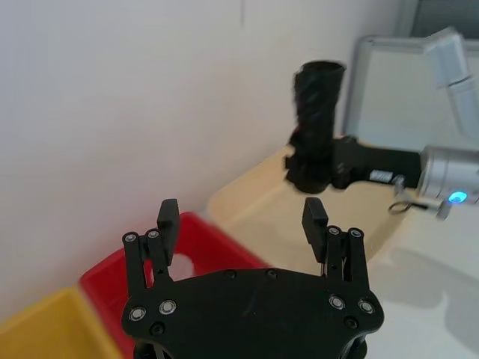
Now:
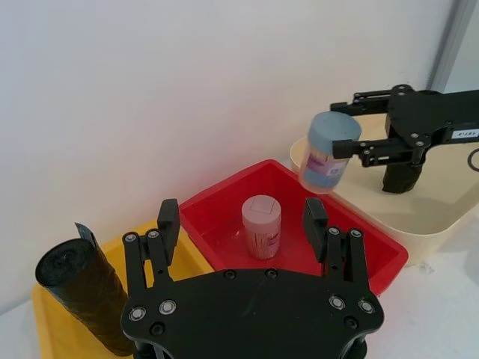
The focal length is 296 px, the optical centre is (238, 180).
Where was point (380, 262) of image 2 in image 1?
hidden
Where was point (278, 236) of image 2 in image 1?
hidden
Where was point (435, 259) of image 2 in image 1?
hidden
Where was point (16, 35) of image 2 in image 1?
out of view
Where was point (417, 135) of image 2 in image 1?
moved
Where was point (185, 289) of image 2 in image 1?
on the gripper
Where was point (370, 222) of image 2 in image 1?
hidden
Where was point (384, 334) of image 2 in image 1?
out of view
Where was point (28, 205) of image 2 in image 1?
out of view
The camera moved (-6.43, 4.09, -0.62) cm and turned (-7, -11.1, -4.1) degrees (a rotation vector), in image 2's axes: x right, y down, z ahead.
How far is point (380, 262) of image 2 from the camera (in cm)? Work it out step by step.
Same point in image 1: hidden, so can't triangulate
Estimated depth ≈ 35.2 cm
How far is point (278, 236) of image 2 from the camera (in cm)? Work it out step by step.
Same point in image 1: hidden, so can't triangulate
Estimated depth ≈ 39.8 cm
